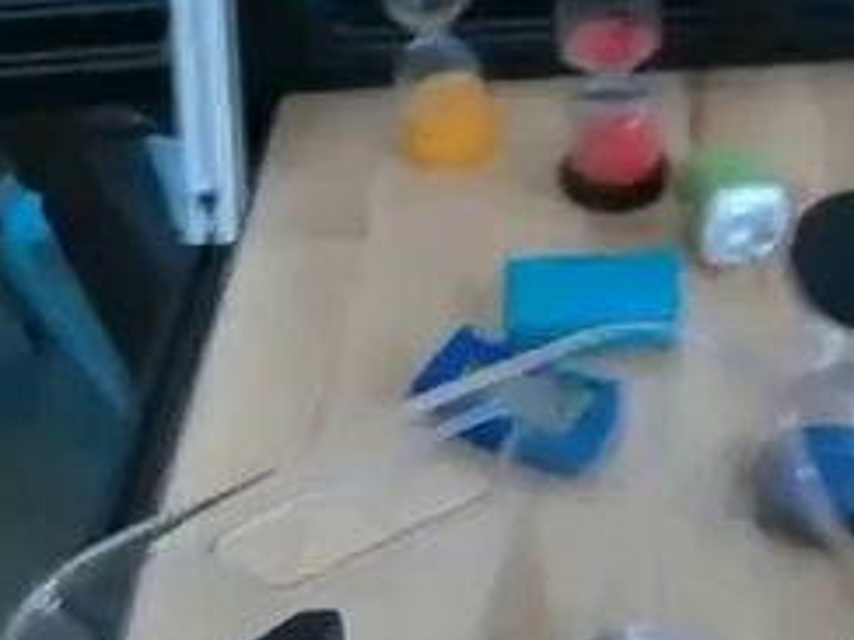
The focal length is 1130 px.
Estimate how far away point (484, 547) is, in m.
0.35
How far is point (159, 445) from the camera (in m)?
0.39
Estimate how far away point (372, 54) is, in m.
0.52
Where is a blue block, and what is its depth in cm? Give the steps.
Location: (568, 292)
Opposite edges: (504, 302), (679, 298)
Size in pixels = sqrt((679 - 504)^2 + (302 - 298)^2) = 175 px
Physical size ≈ 6.1 cm
Distance from the camera = focal length * physical size / size in pixels = 1130 * 6.1 / 175 = 39.4 cm
